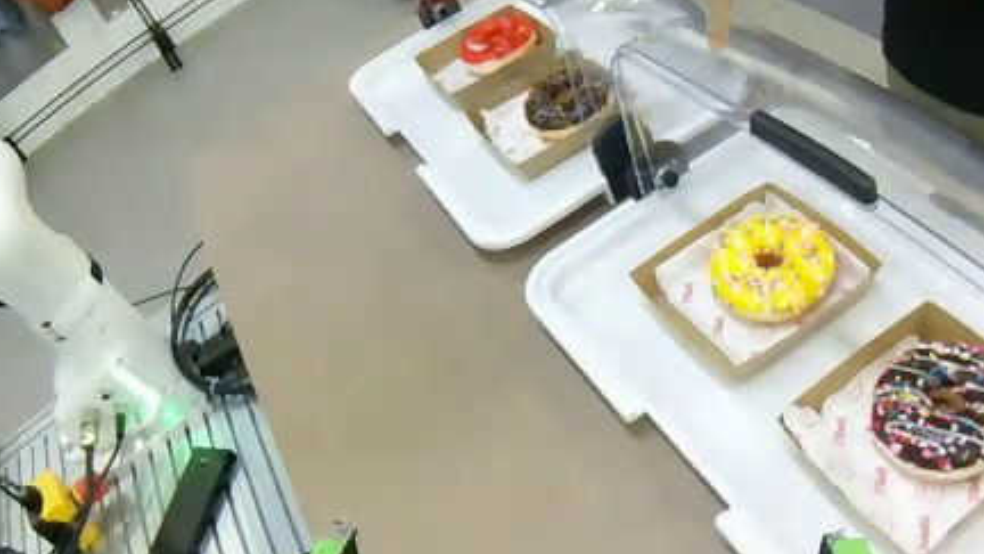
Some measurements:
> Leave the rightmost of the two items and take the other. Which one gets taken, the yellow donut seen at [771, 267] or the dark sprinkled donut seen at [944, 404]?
The yellow donut.
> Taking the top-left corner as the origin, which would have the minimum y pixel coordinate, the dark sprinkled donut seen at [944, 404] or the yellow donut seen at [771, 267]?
The yellow donut.
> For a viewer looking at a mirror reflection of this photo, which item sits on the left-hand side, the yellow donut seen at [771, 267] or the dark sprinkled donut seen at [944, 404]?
The dark sprinkled donut.
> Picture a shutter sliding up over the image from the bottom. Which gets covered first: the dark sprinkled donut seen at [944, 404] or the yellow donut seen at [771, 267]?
The dark sprinkled donut.
